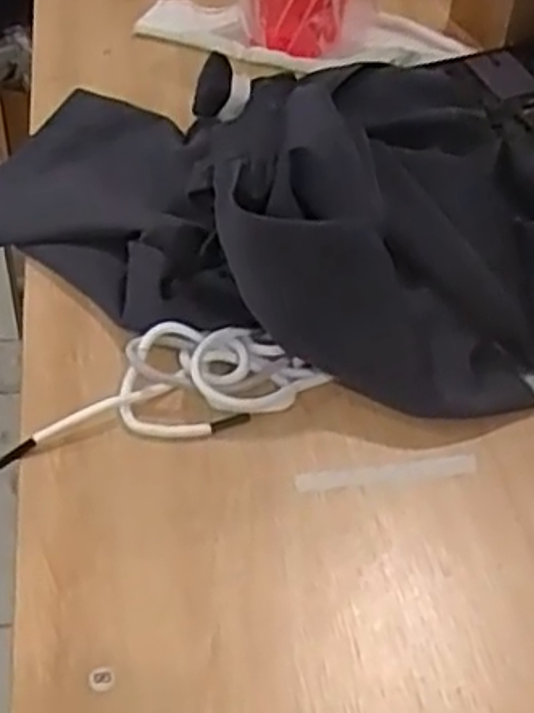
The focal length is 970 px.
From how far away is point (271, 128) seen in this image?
1.821 ft

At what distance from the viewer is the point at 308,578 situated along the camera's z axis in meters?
0.48

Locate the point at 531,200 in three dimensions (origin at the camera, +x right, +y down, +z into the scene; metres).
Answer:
(0.172, -0.101, 0.621)

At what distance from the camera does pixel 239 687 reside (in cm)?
43.9

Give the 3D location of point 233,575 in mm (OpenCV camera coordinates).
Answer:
(-16, 104, 480)

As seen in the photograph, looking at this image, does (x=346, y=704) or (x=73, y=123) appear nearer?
(x=346, y=704)

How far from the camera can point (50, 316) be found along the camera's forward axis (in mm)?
590

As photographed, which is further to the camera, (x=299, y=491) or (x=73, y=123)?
(x=73, y=123)

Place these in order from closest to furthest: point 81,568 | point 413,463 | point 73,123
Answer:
point 81,568
point 413,463
point 73,123

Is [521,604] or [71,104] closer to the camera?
[521,604]

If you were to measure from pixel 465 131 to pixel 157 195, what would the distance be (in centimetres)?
21.4

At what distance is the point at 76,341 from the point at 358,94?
241 millimetres

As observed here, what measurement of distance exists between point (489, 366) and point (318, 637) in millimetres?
189

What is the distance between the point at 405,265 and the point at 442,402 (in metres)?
0.09

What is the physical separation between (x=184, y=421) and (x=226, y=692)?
0.15m

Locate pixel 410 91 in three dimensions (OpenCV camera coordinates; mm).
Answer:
(96, -177, 630)

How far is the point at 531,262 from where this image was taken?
23.23 inches

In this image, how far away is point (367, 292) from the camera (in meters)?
0.54

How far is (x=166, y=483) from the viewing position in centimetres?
51.9

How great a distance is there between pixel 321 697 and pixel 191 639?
0.207 feet

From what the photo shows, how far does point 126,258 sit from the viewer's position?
0.61 meters

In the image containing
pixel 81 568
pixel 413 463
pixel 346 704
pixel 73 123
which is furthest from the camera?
pixel 73 123

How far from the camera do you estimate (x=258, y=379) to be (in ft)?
1.82
